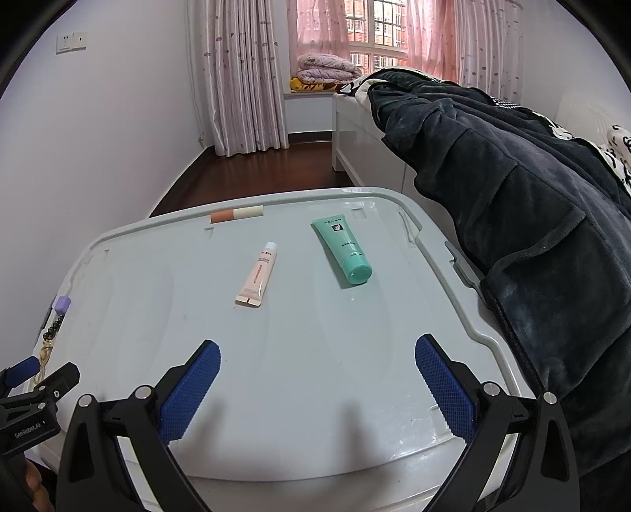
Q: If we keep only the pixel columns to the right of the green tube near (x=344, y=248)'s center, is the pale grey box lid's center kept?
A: No.
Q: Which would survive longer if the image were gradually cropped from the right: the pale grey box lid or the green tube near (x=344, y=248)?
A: The pale grey box lid.
